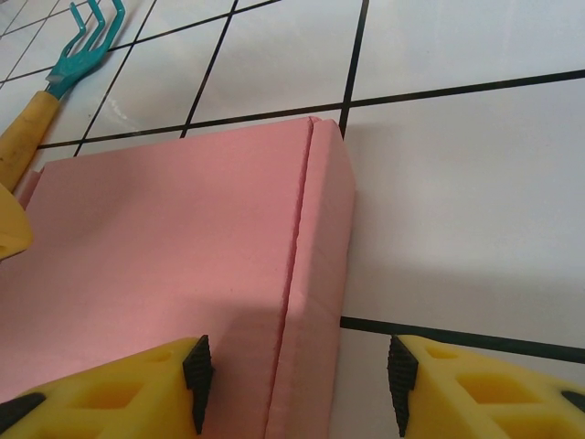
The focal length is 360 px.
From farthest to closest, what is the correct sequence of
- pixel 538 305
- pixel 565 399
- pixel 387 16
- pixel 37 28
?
1. pixel 37 28
2. pixel 387 16
3. pixel 538 305
4. pixel 565 399

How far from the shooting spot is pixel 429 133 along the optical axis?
146 millimetres

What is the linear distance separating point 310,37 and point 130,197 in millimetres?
139

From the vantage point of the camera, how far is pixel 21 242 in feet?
0.309

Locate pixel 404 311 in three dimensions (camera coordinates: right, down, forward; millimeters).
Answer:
(38, 29, 121)

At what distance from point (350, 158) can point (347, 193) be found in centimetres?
3.0

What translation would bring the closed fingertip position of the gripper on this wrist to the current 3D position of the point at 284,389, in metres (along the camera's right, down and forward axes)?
(-0.004, 0.005, -0.008)

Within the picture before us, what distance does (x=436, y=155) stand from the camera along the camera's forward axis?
14.1cm

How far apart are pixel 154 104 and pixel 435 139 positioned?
0.184 metres

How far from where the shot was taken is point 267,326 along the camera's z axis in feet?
0.298

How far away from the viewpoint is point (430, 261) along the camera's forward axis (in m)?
0.124

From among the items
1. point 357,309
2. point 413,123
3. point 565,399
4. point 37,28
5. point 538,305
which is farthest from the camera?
point 37,28

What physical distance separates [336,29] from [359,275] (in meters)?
0.142

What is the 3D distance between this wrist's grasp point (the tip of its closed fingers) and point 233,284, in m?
0.026

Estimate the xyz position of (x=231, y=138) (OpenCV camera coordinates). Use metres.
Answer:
(-0.021, -0.030, 0.126)

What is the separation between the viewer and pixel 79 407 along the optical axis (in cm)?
6.2

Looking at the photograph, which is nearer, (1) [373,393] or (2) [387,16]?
(1) [373,393]

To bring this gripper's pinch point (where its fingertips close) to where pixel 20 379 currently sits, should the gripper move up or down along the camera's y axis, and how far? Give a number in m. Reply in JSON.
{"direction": "down", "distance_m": 0.019}

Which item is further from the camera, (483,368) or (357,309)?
(357,309)

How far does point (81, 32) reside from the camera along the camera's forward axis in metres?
0.345

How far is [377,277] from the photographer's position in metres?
0.129

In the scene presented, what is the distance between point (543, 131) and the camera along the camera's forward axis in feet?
0.419

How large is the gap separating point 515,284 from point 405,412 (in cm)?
5.6

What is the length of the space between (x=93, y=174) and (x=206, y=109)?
0.279 feet

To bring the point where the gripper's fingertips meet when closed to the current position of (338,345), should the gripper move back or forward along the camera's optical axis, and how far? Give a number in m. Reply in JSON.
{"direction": "forward", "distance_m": 0.031}

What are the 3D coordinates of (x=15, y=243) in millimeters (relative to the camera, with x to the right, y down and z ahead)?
(-71, 5, 92)

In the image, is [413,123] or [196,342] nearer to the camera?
[196,342]
